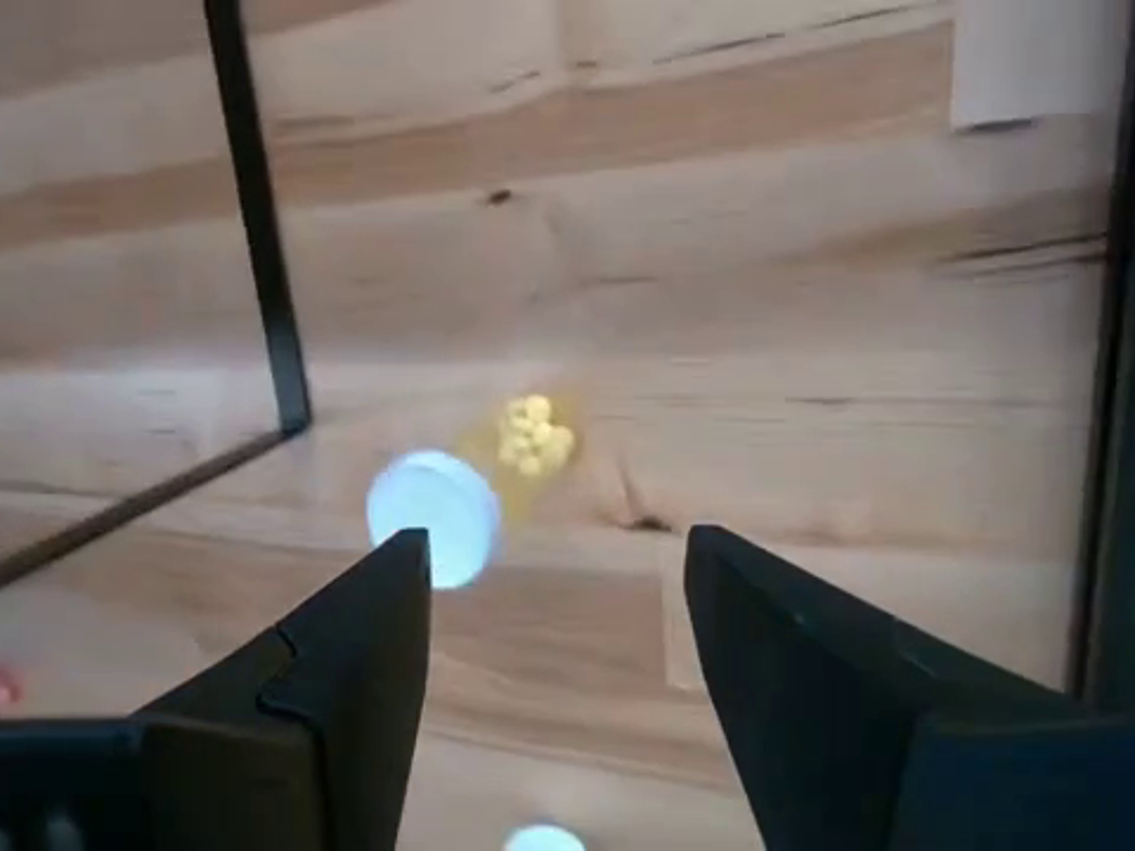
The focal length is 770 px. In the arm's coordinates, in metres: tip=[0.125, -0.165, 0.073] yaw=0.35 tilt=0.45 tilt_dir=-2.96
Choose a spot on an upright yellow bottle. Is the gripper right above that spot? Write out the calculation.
Upright yellow bottle: at (478, 483)
Going straight down, the gripper lands at: (699, 413)
Offset right in the picture ≈ -0.027 m
Offset up in the picture ≈ -0.002 m
Picture right, in the arm's axes = (cos(yaw), sin(yaw)) = (cos(0.35), sin(0.35)) = (0.939, 0.343)
Picture up, in the arm's axes = (-sin(yaw), cos(yaw)) = (-0.343, 0.939)
Move = offset right × picture right + offset up × picture up = -0.027 × (0.939, 0.343) + (-0.002) × (-0.343, 0.939) = (-0.025, -0.011) m
Target = tip + move = (0.125, -0.165) + (-0.025, -0.011) = (0.100, -0.176) m
Distance to move = √((-0.025)² + (-0.011)²) = 0.027 m
Lined up (within 0.02 m)? 0.027 ≥ 0.02, so no
